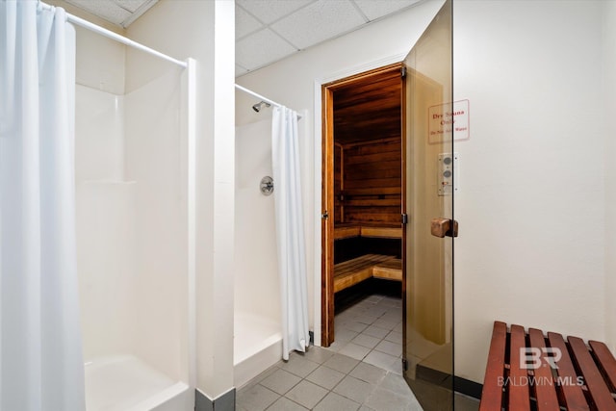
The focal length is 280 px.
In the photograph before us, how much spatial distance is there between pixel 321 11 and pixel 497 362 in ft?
7.39

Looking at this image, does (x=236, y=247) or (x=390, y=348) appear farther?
(x=236, y=247)

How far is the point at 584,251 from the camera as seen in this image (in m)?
1.38

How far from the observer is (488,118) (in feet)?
5.28

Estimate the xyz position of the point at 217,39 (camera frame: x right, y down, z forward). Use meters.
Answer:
(-0.48, -0.87, 1.46)

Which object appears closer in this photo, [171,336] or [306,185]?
[171,336]

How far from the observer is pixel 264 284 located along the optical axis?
2465 millimetres

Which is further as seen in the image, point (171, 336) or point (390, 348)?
point (390, 348)

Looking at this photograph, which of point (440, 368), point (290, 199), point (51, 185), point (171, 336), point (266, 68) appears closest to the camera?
point (51, 185)

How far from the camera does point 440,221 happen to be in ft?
4.22

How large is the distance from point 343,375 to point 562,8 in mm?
2451

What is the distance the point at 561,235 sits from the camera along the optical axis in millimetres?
1427

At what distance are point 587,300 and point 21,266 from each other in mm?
2484

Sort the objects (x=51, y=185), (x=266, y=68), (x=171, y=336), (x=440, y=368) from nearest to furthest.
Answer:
(x=51, y=185) < (x=440, y=368) < (x=171, y=336) < (x=266, y=68)

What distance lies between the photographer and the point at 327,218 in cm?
228

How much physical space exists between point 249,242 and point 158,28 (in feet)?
5.71

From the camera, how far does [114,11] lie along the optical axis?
1.93m

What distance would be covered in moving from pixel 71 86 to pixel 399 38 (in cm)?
194

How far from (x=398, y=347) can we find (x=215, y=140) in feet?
6.90

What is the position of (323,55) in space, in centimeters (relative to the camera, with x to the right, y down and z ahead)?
(13, -124, 229)

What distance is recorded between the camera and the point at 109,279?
1.95 meters

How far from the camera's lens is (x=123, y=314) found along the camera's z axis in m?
1.98

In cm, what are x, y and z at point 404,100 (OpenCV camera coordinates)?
(66, -72, 190)
